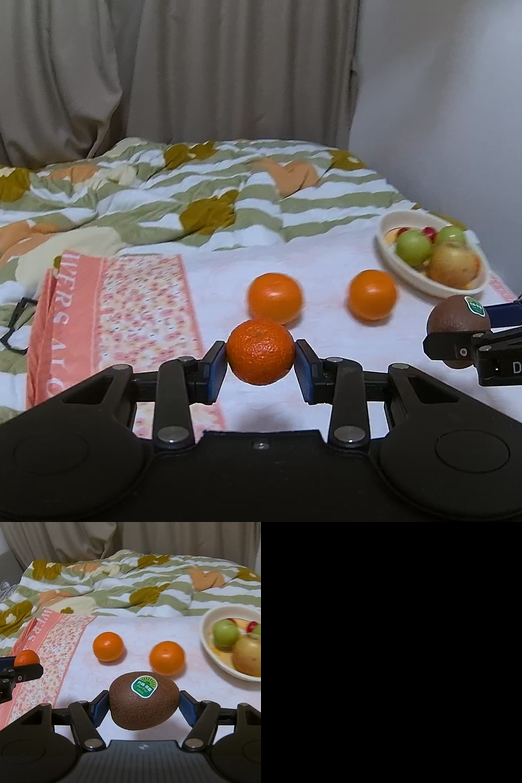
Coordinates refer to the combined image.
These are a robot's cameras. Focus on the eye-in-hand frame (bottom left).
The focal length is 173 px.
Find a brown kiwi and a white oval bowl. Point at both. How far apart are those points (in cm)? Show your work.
Brown kiwi: pixel (144, 702), depth ≈ 11.6 cm
White oval bowl: pixel (206, 619), depth ≈ 32.8 cm
Gap across the image ≈ 16.3 cm
Depth gap = 32.8 − 11.6 = 21.2 cm
Distance = √(gap across the image² + depth gap²) = √(16.3² + 21.2²) = 26.7 cm
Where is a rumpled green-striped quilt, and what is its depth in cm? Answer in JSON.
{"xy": [140, 580], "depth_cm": 87.8}
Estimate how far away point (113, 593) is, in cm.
80.6
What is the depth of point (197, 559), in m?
1.050
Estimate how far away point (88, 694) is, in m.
0.281
